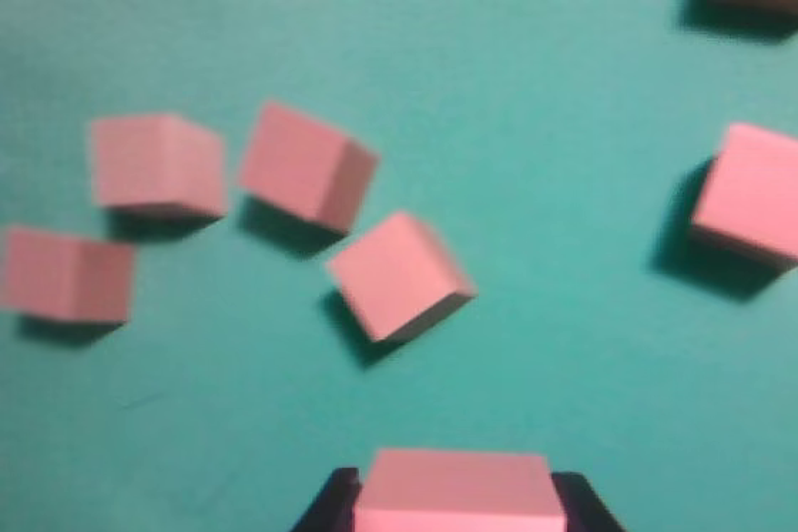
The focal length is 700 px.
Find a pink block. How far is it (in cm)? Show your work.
Location: (59, 277)
Opposite edges: (59, 320), (74, 237)
Span in pixels = √((74 − 59)² + (320 − 237)²) = 84 px
Physical span ≈ 2.9 cm
Depth = focal length × physical span / span in pixels = 700 × 2.9 / 84 = 24.2 cm
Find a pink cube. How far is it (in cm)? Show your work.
Location: (774, 184)
Opposite edges: (746, 252), (792, 138)
Span in pixels = √((792 − 746)² + (252 − 138)²) = 123 px
Physical span ≈ 3.1 cm
Depth = focal length × physical span / span in pixels = 700 × 3.1 / 123 = 17.6 cm
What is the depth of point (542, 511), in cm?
10.0
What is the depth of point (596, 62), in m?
0.22
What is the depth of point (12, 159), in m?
0.28
